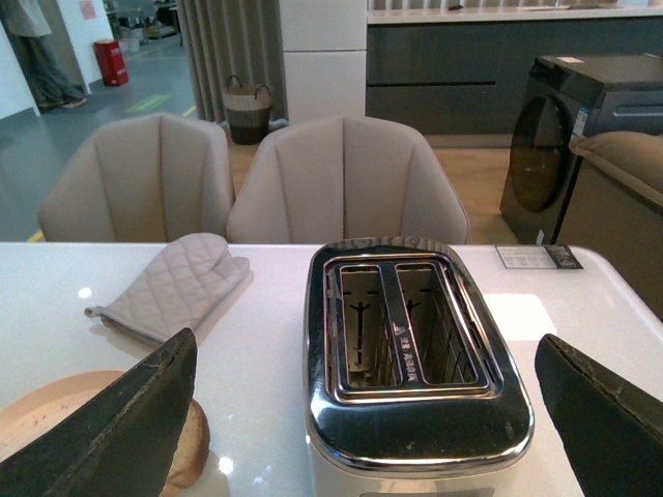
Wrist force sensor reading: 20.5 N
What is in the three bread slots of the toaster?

It has only two slots, and they look empty.

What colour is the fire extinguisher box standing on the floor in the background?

Red

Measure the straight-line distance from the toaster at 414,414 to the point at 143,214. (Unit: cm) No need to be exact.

The distance is about 93 cm.

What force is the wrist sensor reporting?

20.5 N

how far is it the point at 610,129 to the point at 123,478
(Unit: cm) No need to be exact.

Looks like 194 cm.

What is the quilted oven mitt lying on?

The white table

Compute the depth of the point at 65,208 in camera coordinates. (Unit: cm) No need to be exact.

About 93 cm.

